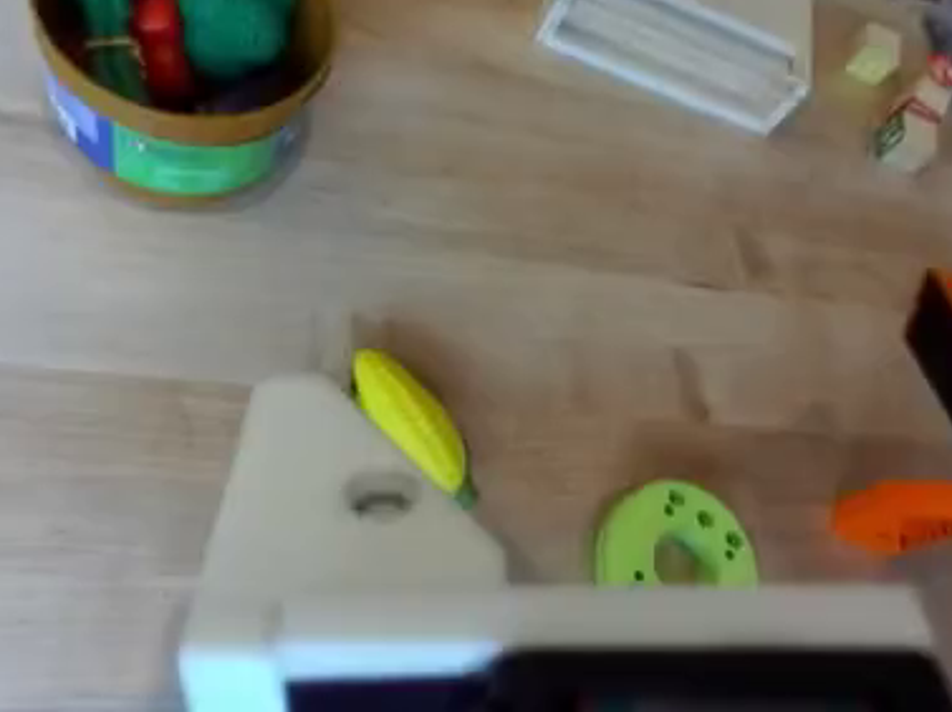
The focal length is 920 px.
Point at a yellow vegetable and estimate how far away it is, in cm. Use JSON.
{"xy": [405, 410], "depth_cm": 44.9}
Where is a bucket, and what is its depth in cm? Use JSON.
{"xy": [180, 157], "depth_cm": 42.8}
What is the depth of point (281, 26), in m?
0.46
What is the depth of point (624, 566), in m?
0.46
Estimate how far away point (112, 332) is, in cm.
44.8
